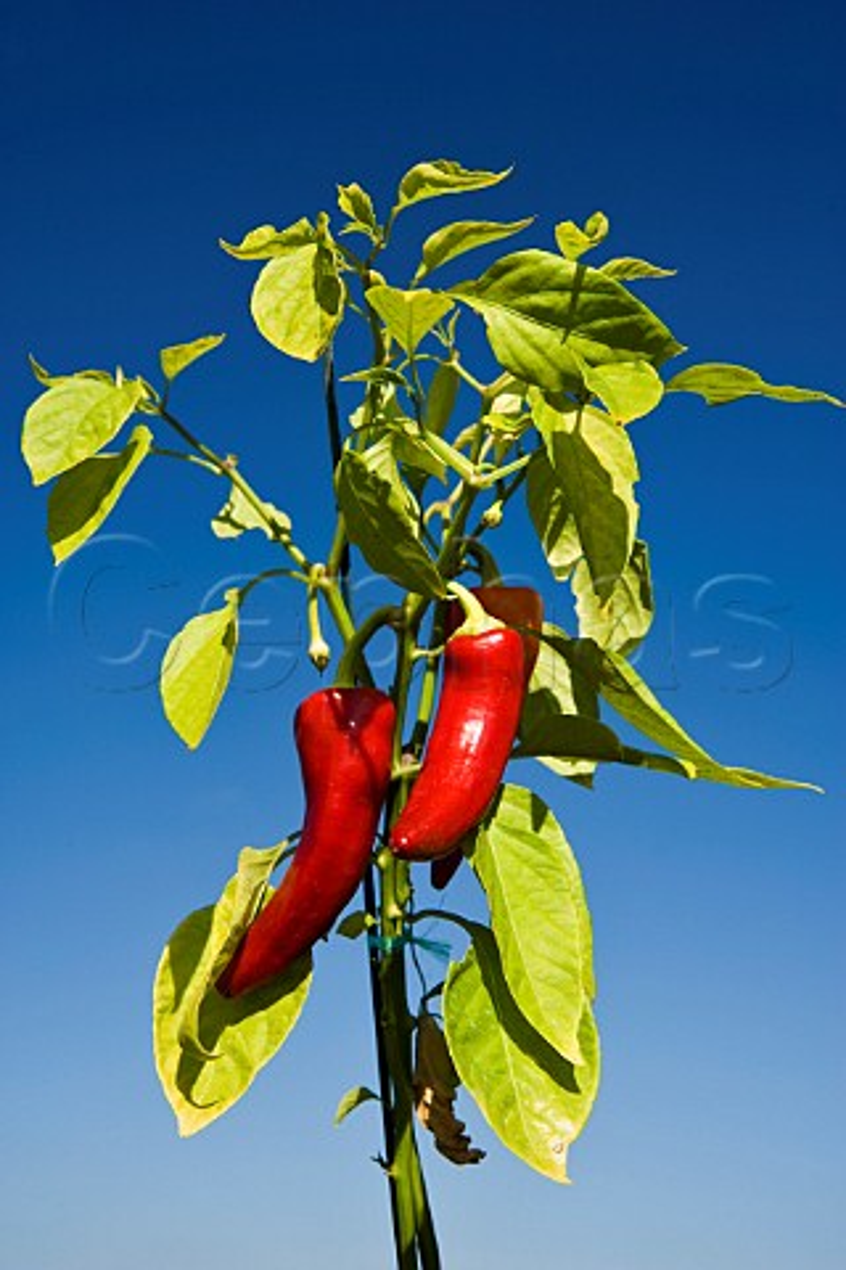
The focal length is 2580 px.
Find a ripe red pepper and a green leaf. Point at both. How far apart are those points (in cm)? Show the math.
Ripe red pepper: at (326, 832), depth ≈ 99.3 cm
Green leaf: at (212, 1019), depth ≈ 103.0 cm
Gap across the image ≈ 9.1 cm
Depth gap = 103.0 - 99.3 = 3.7 cm
Straight-line distance = √(gap across the image² + depth gap²) = √(9.1² + 3.7²) = 9.8 cm
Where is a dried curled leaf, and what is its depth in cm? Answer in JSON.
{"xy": [440, 1094], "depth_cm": 103.5}
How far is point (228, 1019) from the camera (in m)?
1.03
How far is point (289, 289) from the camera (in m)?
1.02
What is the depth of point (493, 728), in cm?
98.2
